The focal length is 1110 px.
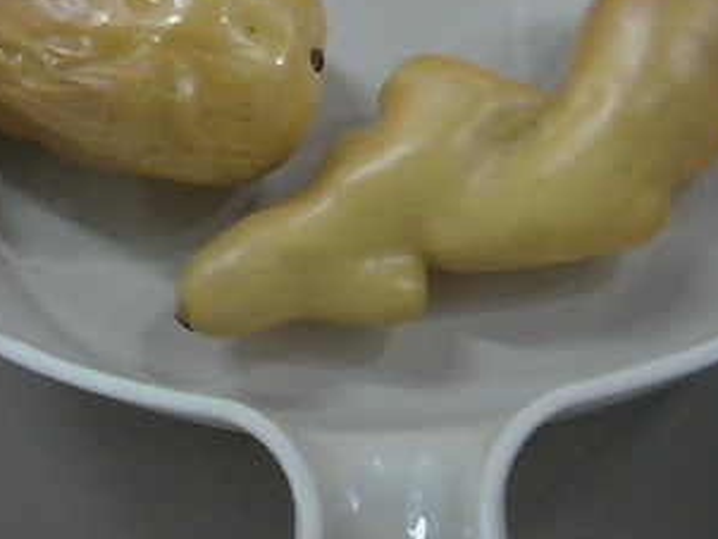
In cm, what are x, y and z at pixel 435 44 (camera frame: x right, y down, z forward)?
(1.8, -5.3, 26.2)

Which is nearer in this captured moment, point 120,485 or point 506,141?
point 506,141

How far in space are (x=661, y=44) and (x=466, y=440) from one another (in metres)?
0.088

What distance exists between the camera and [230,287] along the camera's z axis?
0.216 metres

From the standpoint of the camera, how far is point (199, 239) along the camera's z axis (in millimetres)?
247

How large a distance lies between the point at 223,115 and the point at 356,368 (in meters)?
0.062

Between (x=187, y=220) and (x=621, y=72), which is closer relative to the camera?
(x=621, y=72)

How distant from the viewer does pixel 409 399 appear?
0.234 metres

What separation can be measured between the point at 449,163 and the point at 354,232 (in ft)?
0.075

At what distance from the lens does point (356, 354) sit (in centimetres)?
23.9

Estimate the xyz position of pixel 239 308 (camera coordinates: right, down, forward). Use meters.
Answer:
(-0.024, 0.008, 0.218)

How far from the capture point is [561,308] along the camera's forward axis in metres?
0.241

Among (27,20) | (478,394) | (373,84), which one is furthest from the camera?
(373,84)

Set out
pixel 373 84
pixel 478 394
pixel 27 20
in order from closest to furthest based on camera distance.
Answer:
pixel 27 20, pixel 478 394, pixel 373 84

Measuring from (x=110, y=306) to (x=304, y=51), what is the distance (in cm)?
7.2

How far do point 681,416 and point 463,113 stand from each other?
81 mm

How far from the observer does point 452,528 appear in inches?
6.96

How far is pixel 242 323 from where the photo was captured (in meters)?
0.221

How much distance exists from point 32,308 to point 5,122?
4.1 cm

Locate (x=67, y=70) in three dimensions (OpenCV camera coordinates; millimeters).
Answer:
(-56, -38, 211)

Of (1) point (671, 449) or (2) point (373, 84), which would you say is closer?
(1) point (671, 449)

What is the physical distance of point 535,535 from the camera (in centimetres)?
23.3

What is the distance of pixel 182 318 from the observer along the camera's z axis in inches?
8.76
